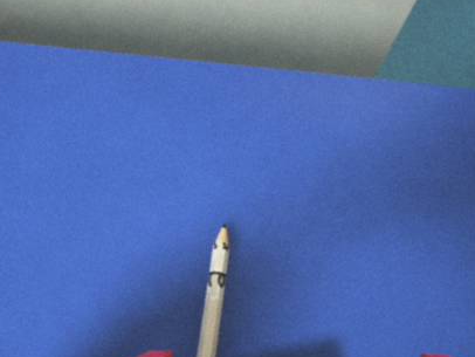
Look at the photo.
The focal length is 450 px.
What's the remaining forward stroke to the pencil? Spell it out. Answer: Ten centimetres.
Would a 8.5 centimetres advance of the TCP along its approach vector fall short of the point at <200, 200>? Answer: Yes.
For a straight-on approach to the point at <200, 200>, what lateral and vertical repositioning does the gripper need first? Spell it out. Answer: Left: four centimetres and up: three centimetres.
What vertical correction in the tool frame aligns the tool tip with the point at <454, 151>? Spell it out. Answer: Up: six centimetres.
How much do the fingers need to go left or right to get in line with the pencil? Spell it out. Answer: Left: three centimetres.
